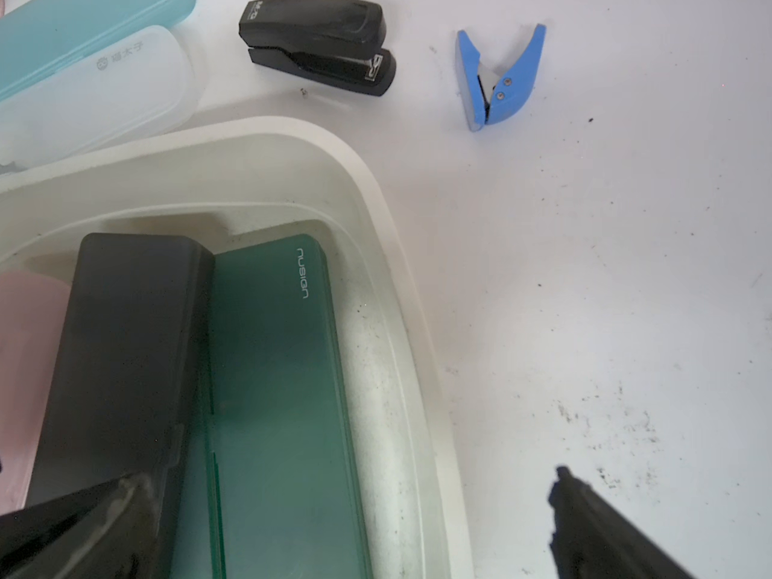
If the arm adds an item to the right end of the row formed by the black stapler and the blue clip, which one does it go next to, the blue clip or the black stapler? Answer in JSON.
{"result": "the blue clip"}

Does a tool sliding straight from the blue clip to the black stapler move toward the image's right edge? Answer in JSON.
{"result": "no"}

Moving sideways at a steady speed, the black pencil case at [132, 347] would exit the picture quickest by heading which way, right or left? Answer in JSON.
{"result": "left"}

